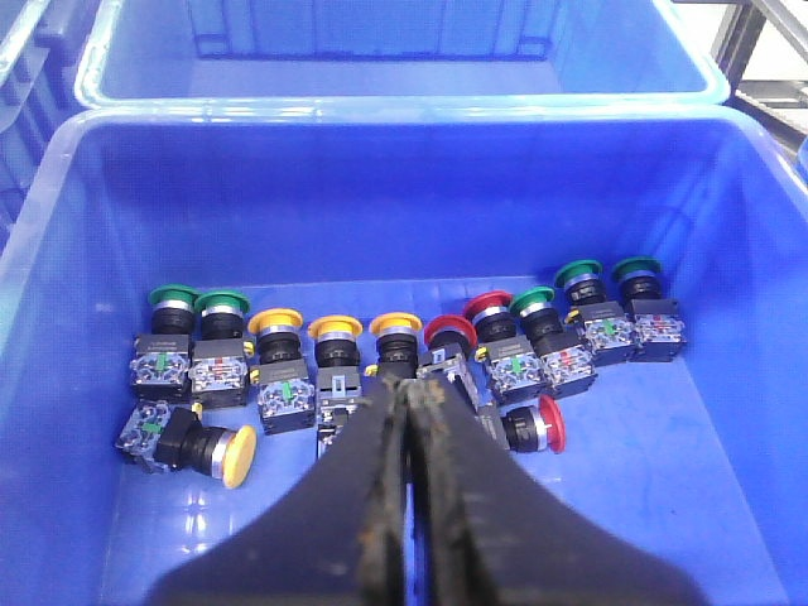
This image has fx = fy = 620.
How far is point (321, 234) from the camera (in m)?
0.44
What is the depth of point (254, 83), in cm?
65.1
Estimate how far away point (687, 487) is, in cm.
40.7
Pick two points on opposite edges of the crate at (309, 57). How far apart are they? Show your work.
True span ≈ 42.3 cm
Edge pixels: (83, 59), (711, 59)
Span in pixels = 711 - 83 = 628 px
